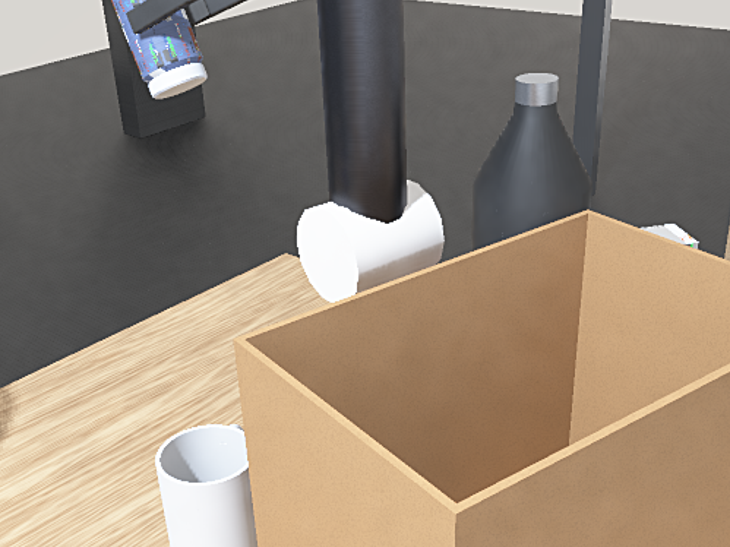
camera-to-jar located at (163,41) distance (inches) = 35.2
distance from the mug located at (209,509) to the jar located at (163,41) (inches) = 18.4
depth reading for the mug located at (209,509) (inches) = 25.2
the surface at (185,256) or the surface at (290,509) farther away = surface at (185,256)
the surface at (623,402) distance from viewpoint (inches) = 28.8
